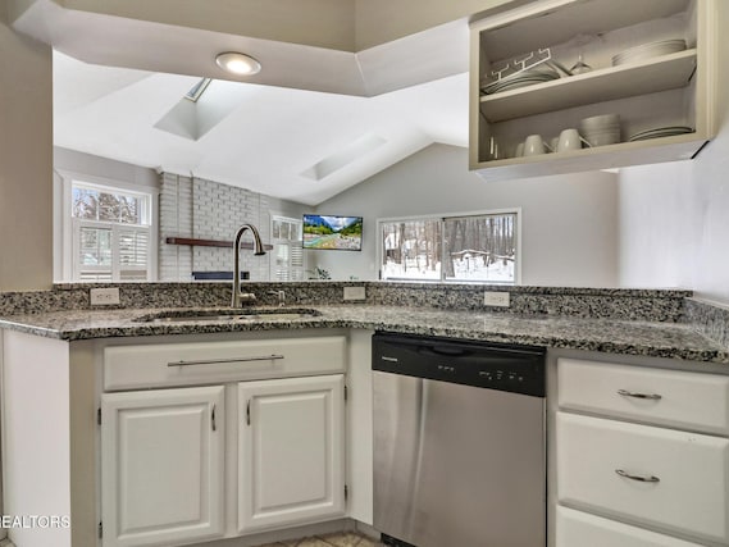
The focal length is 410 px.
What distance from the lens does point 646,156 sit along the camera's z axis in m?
1.43

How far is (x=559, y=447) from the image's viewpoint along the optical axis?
4.04 ft

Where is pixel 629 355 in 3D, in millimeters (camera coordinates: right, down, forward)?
(744, 230, 1140)

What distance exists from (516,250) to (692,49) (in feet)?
16.5

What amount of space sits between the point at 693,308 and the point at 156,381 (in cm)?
188

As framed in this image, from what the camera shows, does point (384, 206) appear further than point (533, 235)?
Yes

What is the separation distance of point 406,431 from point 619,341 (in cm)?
76

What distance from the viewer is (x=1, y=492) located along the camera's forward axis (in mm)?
1648

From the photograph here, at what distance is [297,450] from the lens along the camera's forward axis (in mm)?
1553

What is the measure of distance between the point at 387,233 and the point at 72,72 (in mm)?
5337

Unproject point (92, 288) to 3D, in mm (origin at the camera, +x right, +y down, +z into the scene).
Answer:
(-1230, 70, 1837)

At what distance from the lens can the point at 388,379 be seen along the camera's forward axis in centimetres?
152

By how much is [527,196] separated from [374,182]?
8.93 ft

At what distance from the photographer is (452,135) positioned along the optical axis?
19.5 ft

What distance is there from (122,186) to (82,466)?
4.66 metres

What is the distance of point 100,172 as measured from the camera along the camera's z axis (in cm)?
486

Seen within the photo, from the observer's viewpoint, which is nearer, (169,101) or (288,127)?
(169,101)

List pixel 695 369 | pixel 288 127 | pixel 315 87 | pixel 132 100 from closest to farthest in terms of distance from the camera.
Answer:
pixel 695 369
pixel 315 87
pixel 132 100
pixel 288 127

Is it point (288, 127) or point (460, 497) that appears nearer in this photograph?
point (460, 497)

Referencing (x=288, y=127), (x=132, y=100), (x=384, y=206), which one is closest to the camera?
(x=132, y=100)

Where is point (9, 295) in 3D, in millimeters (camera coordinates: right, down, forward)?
(-1432, 88, 1637)

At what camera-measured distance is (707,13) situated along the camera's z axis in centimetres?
125

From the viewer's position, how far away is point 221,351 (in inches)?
57.5
